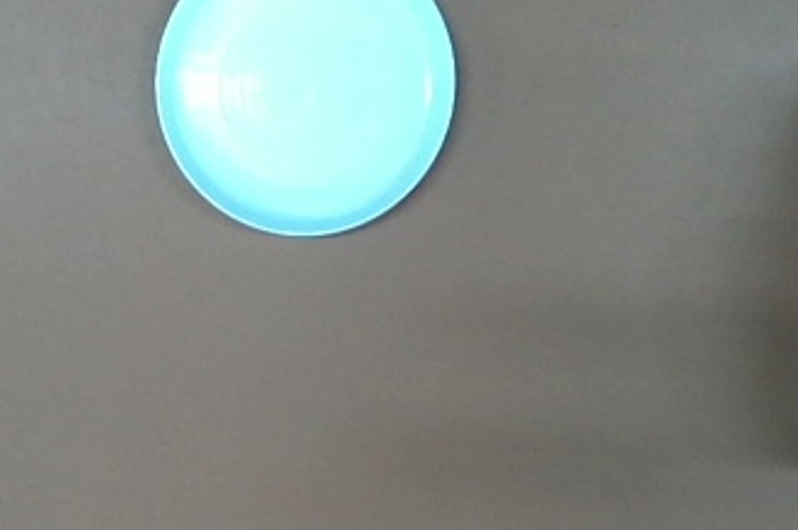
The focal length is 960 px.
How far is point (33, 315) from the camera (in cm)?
64.4
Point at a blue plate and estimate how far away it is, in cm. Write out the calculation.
Location: (308, 74)
Opposite edges: (158, 82), (453, 82)
Size in pixels = 453 − 158 = 295 px
Actual size ≈ 18.3 cm
Distance = focal length × actual size / size in pixels = 960 × 18.3 / 295 = 59.6 cm
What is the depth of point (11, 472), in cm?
66.4
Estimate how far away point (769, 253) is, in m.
0.609
